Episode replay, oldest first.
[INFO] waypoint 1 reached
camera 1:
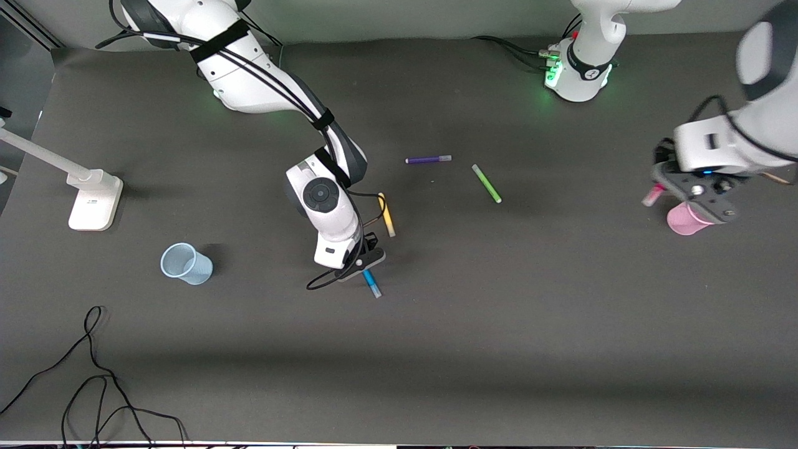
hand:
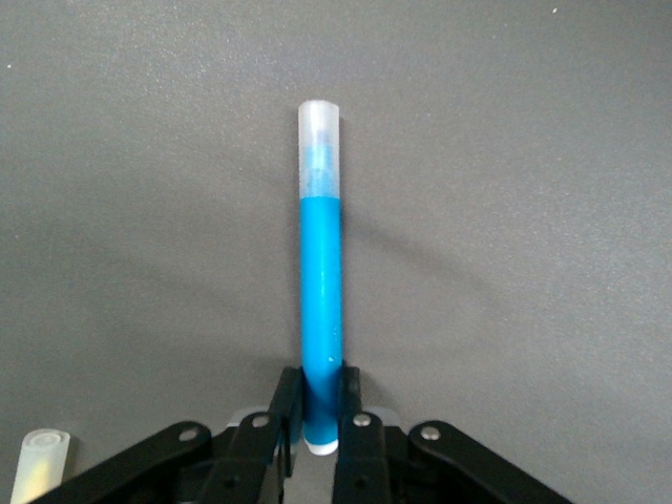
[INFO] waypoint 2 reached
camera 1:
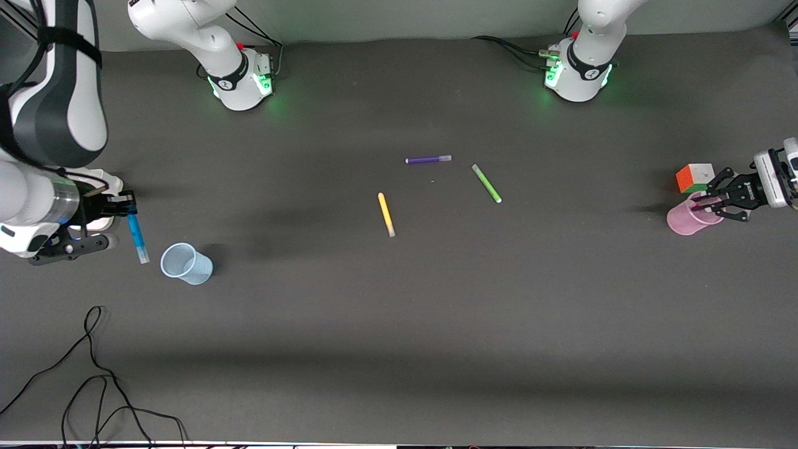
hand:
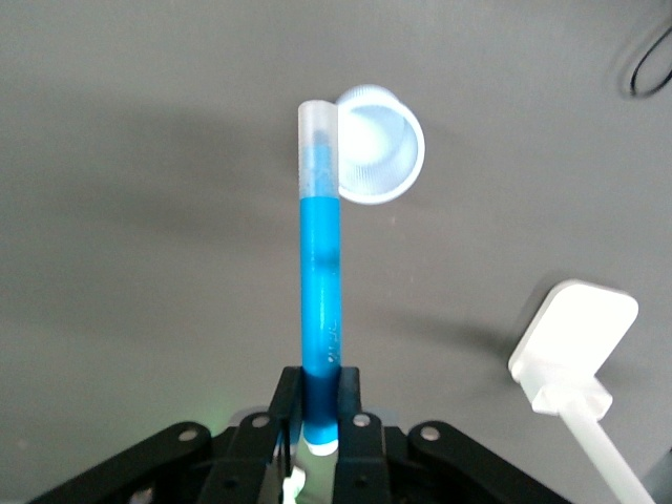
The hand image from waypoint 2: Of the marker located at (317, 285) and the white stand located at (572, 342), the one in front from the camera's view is the marker.
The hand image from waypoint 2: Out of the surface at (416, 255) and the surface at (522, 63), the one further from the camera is the surface at (416, 255).
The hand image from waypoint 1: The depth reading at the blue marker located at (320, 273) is 15 centimetres.
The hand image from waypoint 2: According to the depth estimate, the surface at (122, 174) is 45 centimetres from the camera.
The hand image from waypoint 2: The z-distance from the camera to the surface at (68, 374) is 59 centimetres.
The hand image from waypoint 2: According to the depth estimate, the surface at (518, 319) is 54 centimetres from the camera.
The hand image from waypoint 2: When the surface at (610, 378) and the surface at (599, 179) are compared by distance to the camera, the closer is the surface at (599, 179).
